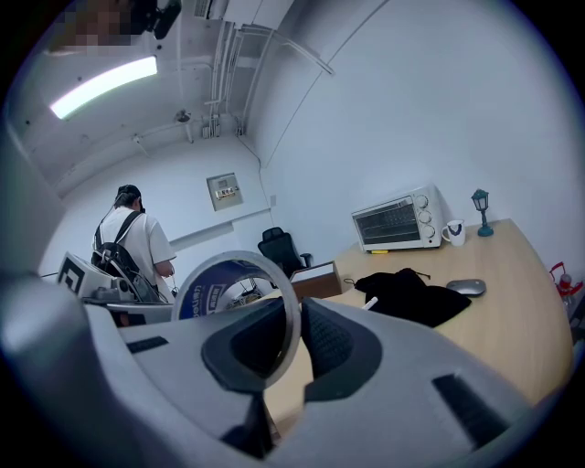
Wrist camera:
Report the depth value at the point at column 249, row 218. Reply in plain English.
The camera sees the point at column 249, row 218 at a depth of 2.14 meters.

Under 0.6 meters from the camera, the point at column 309, row 178? Return a boolean.
False

Which is nearer to the camera, would you say: the point at column 369, row 127 or the point at column 300, row 281? Reply in plain English.
Looking at the point at column 369, row 127 and the point at column 300, row 281, what sits nearer the lens is the point at column 300, row 281.

the depth at the point at column 351, row 212? Reply in plain English.
Measured from the camera, the point at column 351, row 212 is 0.74 meters away.

Determine whether the point at column 184, row 249 or the point at column 303, row 172 is closer to the camera. Reply in plain English.
Depth-wise, of the point at column 184, row 249 and the point at column 303, row 172, the nearer is the point at column 303, row 172.

What is the distance between the point at column 309, row 178 and the point at column 249, row 218, measured point to point? Reply in plain English.
The 3D distance between the point at column 309, row 178 and the point at column 249, row 218 comes to 1.22 meters.

